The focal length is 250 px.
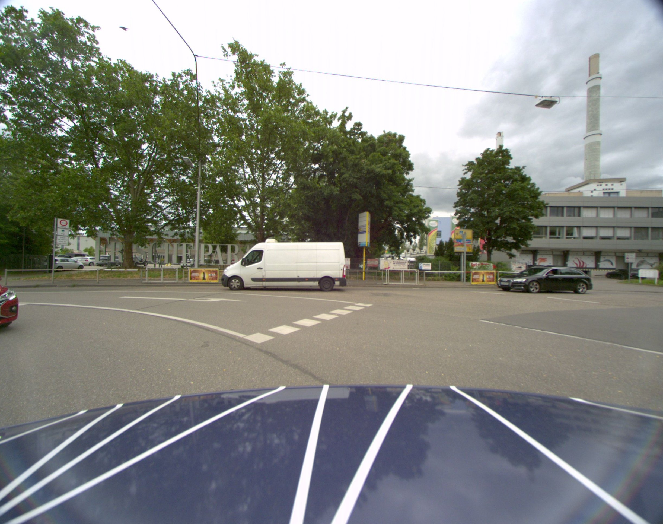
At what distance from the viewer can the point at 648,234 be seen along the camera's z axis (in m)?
39.4

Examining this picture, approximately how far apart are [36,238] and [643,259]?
3384 inches

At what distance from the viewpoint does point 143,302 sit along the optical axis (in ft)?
28.6

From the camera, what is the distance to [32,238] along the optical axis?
26017mm

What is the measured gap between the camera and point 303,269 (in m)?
11.7

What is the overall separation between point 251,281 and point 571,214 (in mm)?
52203

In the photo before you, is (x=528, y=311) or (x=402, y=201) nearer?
(x=528, y=311)

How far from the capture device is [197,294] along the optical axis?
1112 centimetres

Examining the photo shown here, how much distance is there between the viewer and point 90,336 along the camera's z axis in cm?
505

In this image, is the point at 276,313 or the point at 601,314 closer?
the point at 276,313

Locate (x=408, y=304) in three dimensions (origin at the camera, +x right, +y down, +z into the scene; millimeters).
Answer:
(2784, 1533, 9039)

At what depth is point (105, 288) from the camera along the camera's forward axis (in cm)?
1471

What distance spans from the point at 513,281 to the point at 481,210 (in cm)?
1050

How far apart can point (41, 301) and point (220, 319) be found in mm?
8235

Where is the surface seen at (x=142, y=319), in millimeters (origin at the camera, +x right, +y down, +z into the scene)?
(-4965, 1507, 6373)

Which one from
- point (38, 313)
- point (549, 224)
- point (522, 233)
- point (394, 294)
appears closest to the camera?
point (38, 313)

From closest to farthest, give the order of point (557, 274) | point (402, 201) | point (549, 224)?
point (557, 274) < point (402, 201) < point (549, 224)

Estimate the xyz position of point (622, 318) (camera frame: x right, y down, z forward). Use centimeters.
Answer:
(859, 169, 750)

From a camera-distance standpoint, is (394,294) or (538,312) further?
(394,294)

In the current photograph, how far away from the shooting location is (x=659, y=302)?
11.4 meters

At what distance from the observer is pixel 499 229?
21425mm

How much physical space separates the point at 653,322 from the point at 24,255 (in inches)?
1700

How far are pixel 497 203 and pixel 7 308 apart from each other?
1192 inches
